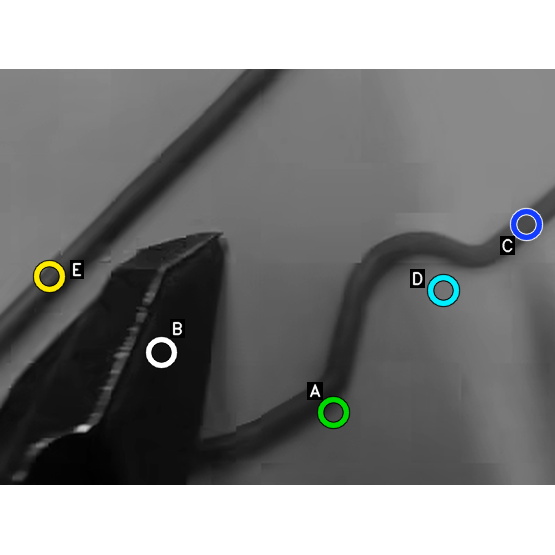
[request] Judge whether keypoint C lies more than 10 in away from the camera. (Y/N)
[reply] N.
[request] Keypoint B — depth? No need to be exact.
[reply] 3 in.
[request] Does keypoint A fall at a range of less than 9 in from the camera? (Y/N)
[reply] Y.
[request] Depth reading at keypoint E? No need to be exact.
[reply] 4 in.
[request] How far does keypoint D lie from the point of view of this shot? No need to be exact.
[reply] 5 in.
